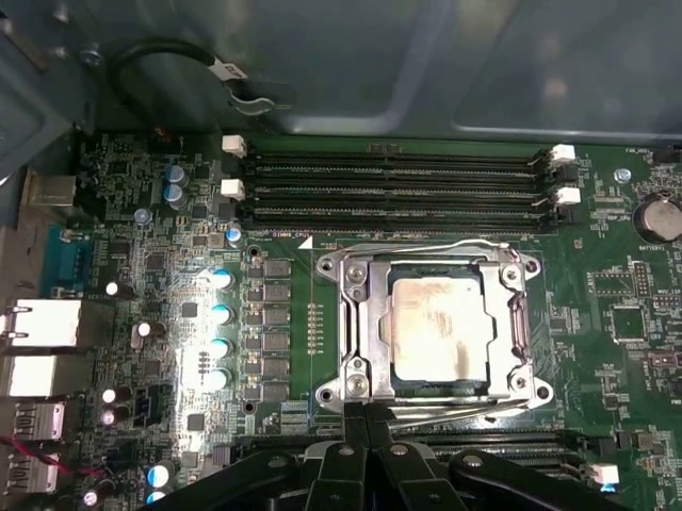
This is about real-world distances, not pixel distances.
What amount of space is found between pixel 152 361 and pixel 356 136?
0.447 ft

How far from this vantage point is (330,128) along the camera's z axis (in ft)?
0.659

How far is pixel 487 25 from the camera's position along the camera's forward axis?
0.445 ft

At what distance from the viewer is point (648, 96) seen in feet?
0.572

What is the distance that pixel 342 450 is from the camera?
4.47 inches

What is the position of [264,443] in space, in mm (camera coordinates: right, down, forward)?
(-30, 74, 170)

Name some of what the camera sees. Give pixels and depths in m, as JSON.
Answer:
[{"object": "cpu", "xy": [439, 328], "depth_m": 0.179}, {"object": "cover", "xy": [435, 260], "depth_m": 0.187}]

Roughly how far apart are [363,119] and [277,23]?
67 mm

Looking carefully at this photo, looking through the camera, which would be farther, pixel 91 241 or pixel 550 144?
pixel 550 144

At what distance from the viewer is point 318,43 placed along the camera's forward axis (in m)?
0.147

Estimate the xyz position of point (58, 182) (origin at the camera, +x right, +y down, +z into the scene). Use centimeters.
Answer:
(-11.0, -3.0, 16.4)

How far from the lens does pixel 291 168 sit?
0.643 feet

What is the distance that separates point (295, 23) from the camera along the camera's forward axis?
0.453 ft

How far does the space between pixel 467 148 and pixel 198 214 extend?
0.130m

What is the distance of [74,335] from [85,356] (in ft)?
0.075

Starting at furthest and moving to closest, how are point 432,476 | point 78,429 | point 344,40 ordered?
point 78,429 > point 344,40 > point 432,476

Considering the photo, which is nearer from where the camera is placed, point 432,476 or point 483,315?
point 432,476

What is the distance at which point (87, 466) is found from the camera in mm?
166
